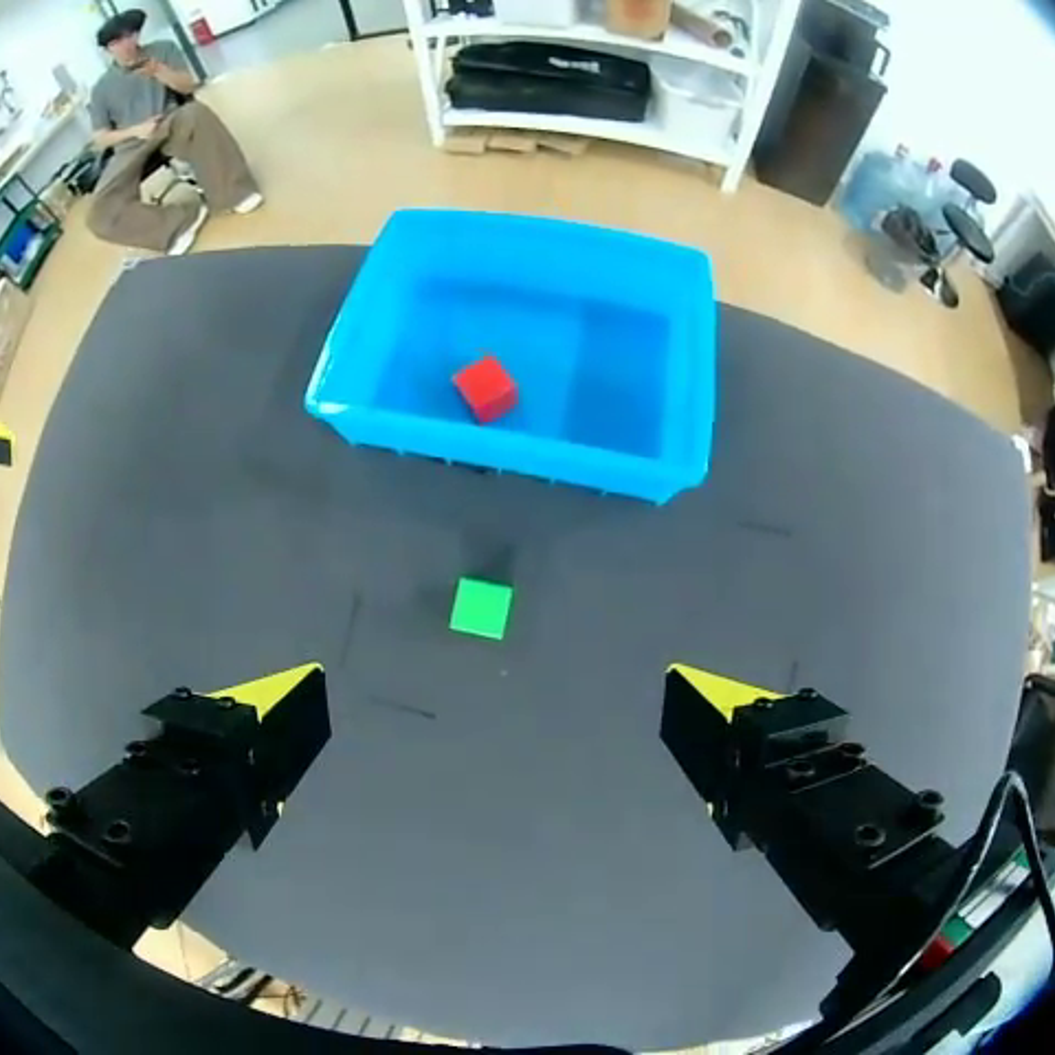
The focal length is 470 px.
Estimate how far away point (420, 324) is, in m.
0.33
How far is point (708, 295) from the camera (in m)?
0.25
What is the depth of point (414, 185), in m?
1.32
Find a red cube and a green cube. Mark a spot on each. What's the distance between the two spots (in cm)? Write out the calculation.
Red cube: at (484, 385), depth ~ 28.3 cm
Green cube: at (480, 607), depth ~ 25.8 cm
Difference across the image ~ 13.2 cm
Depth difference = 28.3 - 25.8 = 2.5 cm
Straight-line distance = sqrt(difference across the image**2 + depth difference**2) = sqrt(13.2**2 + 2.5**2) = 13.4 cm
